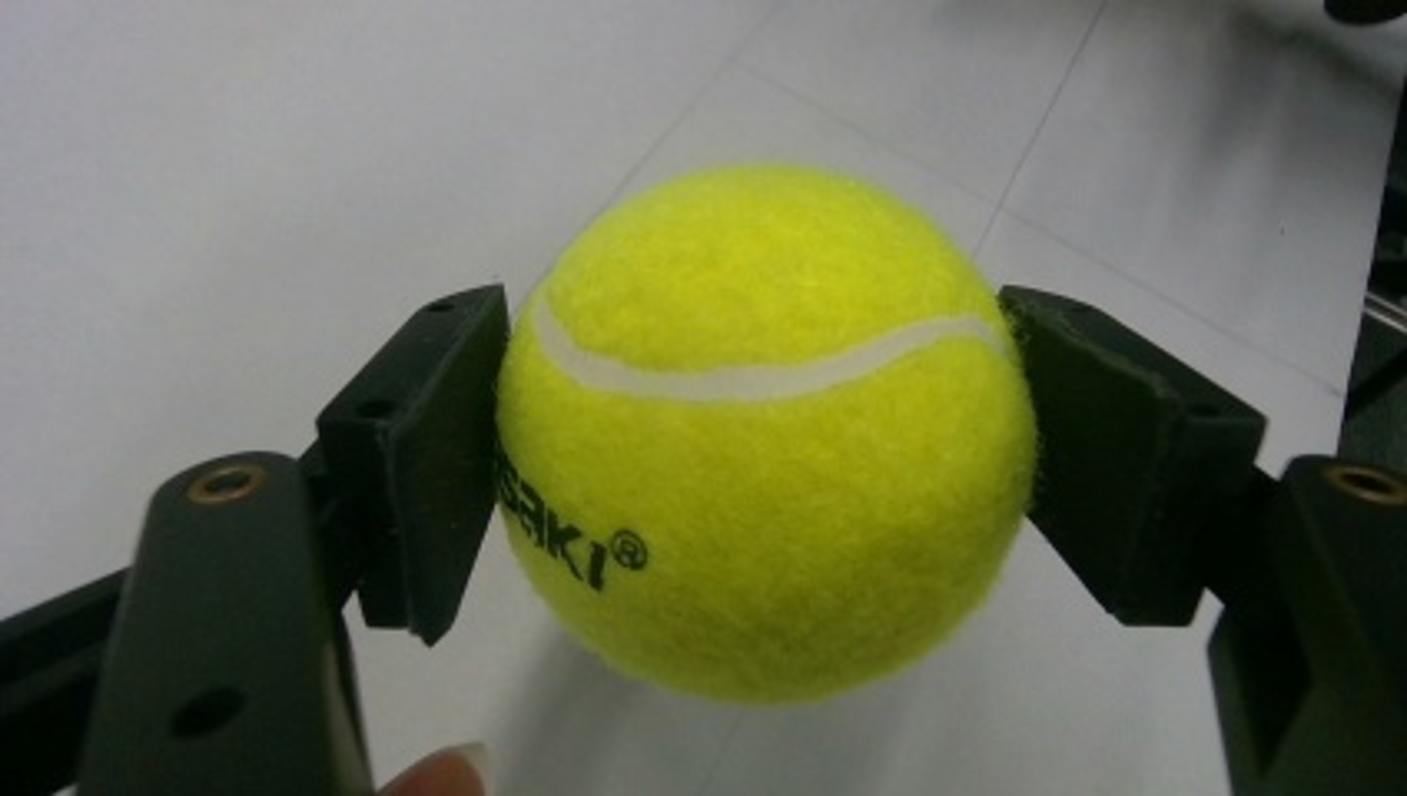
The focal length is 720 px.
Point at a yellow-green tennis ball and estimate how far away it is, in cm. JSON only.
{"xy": [768, 422], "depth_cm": 7.6}
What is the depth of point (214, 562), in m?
0.063
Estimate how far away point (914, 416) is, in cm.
7.8
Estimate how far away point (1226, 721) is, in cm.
7.4
